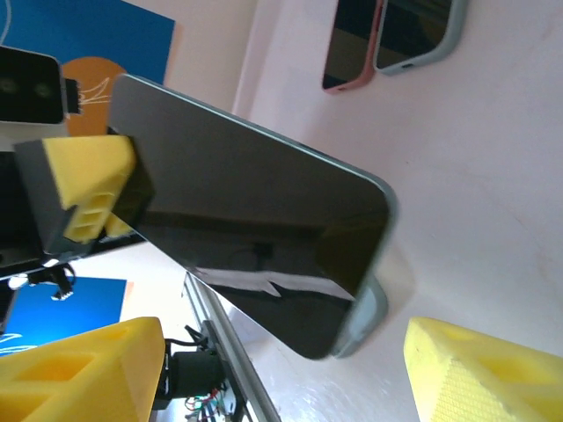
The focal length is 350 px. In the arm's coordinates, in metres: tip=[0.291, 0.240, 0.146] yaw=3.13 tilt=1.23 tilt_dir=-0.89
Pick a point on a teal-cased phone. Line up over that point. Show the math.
Teal-cased phone: at (415, 31)
Where the gripper would land: (548, 336)
Gap right in the picture: about -0.031 m
Gap up in the picture: about 0.207 m
Picture right, in the arm's axes = (cos(yaw), sin(yaw)) = (cos(3.13), sin(3.13)) = (-1.000, 0.012)
Picture up, in the arm's axes = (-sin(yaw), cos(yaw)) = (-0.012, -1.000)
Move = gap right * picture right + gap up * picture up = -0.031 * (-1.000, 0.012) + 0.207 * (-0.012, -1.000) = (0.029, -0.207) m
Target = tip + move = (0.291, 0.240) + (0.029, -0.207) = (0.320, 0.033) m
Length of the move = sqrt(0.029^2 + (-0.207)^2) = 0.209 m
Lined up to begin with (within 0.02 m)? 0.209 >= 0.02, so no
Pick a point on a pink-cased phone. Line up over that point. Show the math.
Pink-cased phone: at (350, 44)
Where the gripper would land: (548, 336)
Gap right in the picture: about -0.099 m
Gap up in the picture: about 0.254 m
Picture right, in the arm's axes = (cos(yaw), sin(yaw)) = (cos(3.13), sin(3.13)) = (-1.000, 0.012)
Picture up, in the arm's axes = (-sin(yaw), cos(yaw)) = (-0.012, -1.000)
Move = gap right * picture right + gap up * picture up = -0.099 * (-1.000, 0.012) + 0.254 * (-0.012, -1.000) = (0.096, -0.255) m
Target = tip + move = (0.291, 0.240) + (0.096, -0.255) = (0.387, -0.015) m
Length of the move = sqrt(0.096^2 + (-0.255)^2) = 0.272 m
Lined up to begin with (within 0.02 m)? 0.272 >= 0.02, so no
